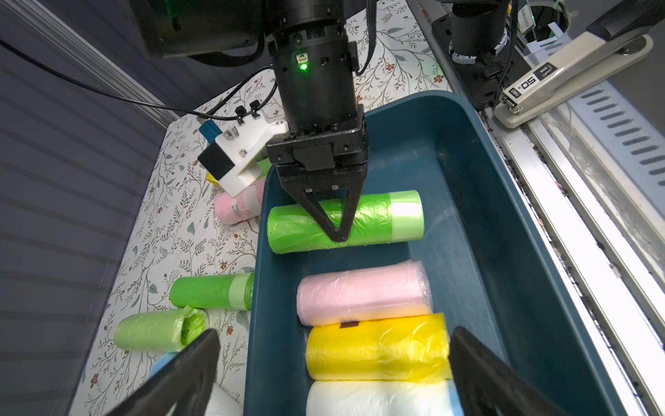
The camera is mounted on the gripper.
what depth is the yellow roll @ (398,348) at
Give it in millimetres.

Maybe 187 mm.

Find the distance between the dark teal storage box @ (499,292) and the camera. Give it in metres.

0.207 m or so.

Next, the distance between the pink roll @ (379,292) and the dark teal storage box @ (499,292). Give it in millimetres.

Around 107 mm, point to point.

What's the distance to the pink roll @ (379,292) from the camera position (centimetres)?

It's about 20.6 cm away.

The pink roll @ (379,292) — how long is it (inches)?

Maybe 5.0 in.

